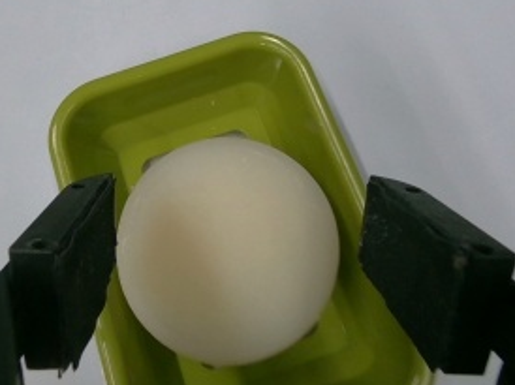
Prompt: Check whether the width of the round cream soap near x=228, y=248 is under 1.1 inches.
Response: No

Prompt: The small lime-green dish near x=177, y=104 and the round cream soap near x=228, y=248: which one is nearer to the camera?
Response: The round cream soap

